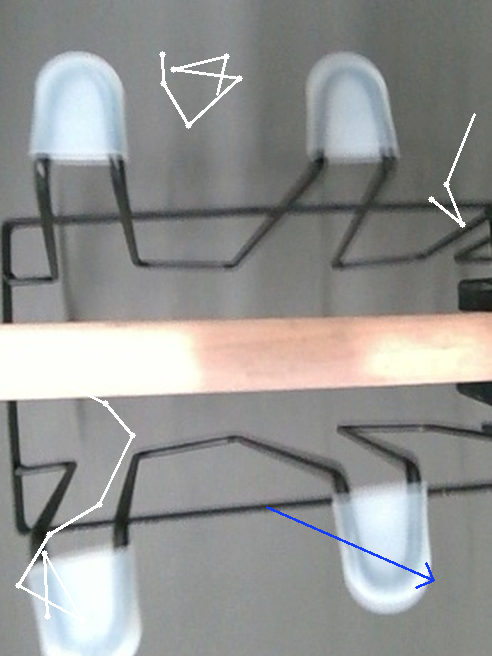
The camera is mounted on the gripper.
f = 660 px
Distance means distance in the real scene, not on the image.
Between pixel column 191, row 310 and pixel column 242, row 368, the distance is 26.3 cm.
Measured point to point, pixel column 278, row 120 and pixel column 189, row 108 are 5.1 cm apart.
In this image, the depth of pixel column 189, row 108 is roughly 36.9 cm.
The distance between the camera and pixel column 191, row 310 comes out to 37.9 cm.
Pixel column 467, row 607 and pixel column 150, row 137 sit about 34.6 cm from each other.
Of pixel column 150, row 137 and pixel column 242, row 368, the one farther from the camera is pixel column 150, row 137.
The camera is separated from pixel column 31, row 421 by 37.2 cm.
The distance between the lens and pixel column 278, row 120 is 37.6 cm.
